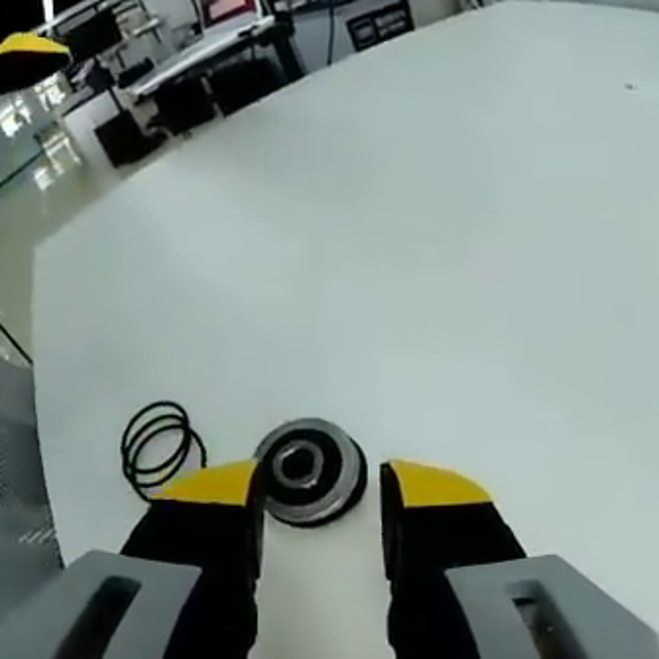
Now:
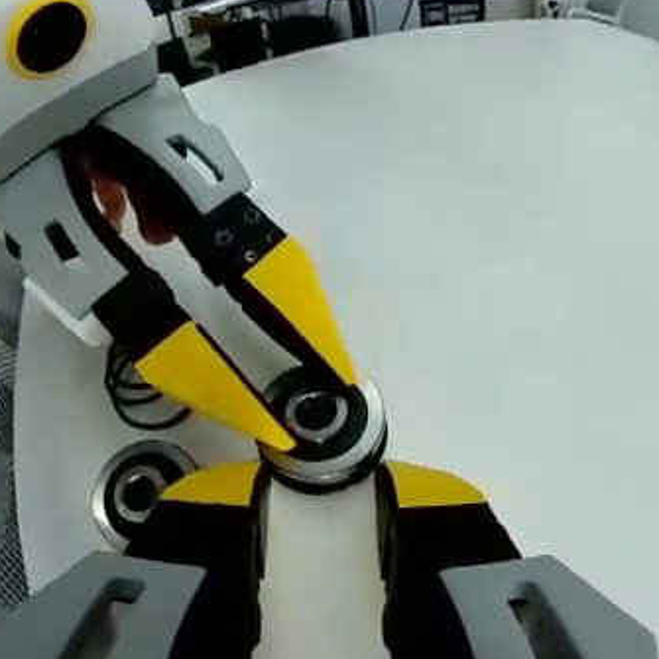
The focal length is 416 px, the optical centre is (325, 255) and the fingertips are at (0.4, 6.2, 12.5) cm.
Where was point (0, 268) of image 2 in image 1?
[7, 379]
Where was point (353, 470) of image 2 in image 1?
[341, 503]
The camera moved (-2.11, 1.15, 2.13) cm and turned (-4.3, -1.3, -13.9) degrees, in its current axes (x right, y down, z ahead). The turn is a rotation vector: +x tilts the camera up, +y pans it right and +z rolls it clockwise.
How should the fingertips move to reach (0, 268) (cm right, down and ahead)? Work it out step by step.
Same point in image 1: (7, 379)
Lens distortion: too large to triangulate
Depth ≈ 23.2 cm
Right of the camera ≈ -23.3 cm
Down from the camera ≈ 0.9 cm
From the fingertips = (right, down, depth) - fingertips = (-23.3, 0.9, 23.2) - (0.4, 6.2, 12.5) = (-23.7, -5.3, 10.7) cm
Between the fingers? no
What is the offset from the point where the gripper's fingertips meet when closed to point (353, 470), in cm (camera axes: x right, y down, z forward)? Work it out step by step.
Same point in image 1: (341, 503)
Lens distortion: too large to triangulate
Depth ≈ 11.3 cm
Right of the camera ≈ 0.8 cm
Down from the camera ≈ 6.5 cm
From the fingertips = (right, down, depth) - fingertips = (0.8, 6.5, 11.3) - (0.4, 6.2, 12.5) = (0.4, 0.3, -1.2) cm
Between the fingers? yes
